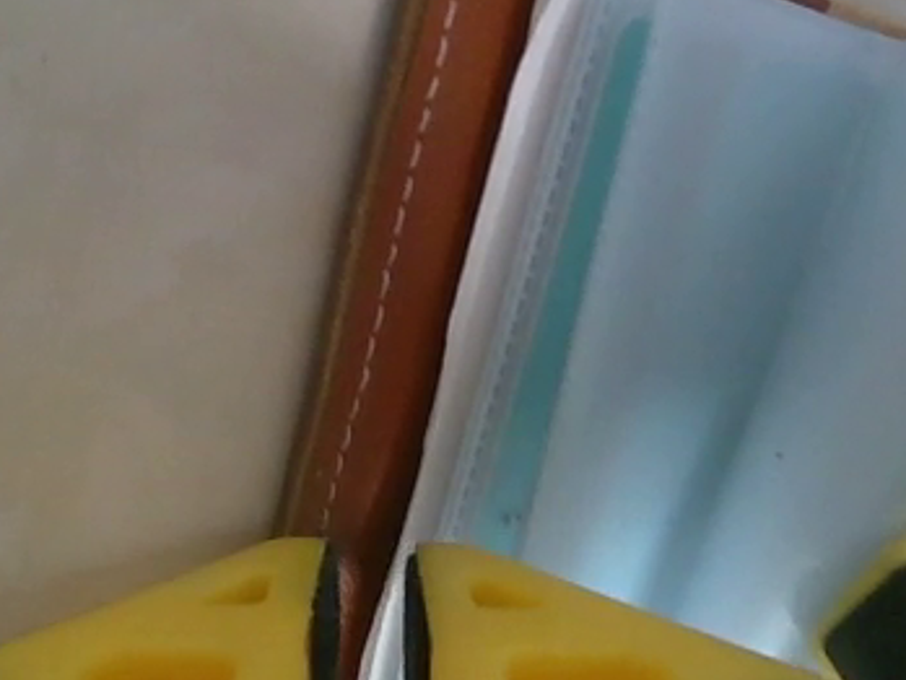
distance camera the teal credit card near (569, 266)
about 0.095 meters
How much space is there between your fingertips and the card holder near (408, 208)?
about 0.036 meters
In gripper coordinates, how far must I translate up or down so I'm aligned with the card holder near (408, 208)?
up: 0.034 meters
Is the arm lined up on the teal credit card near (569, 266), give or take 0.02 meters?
nope
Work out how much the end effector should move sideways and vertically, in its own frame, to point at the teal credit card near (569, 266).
right: 0.018 meters / up: 0.026 meters
